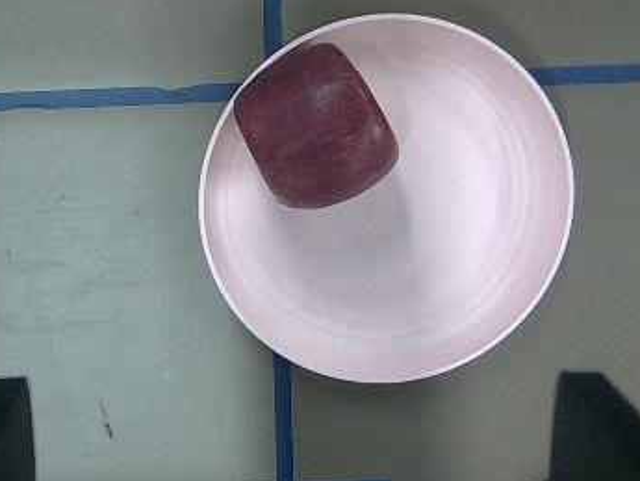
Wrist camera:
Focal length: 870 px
In this image, the spot at pixel (416,73) is behind the spot at pixel (576,413) by roughly 318 millimetres.
Seen from the camera, the spot at pixel (204,216) lies at a depth of 448 millimetres.
The camera is separated from the spot at pixel (0,231) by 463 millimetres.
The spot at pixel (598,138) has a depth from the camera of 491 millimetres.
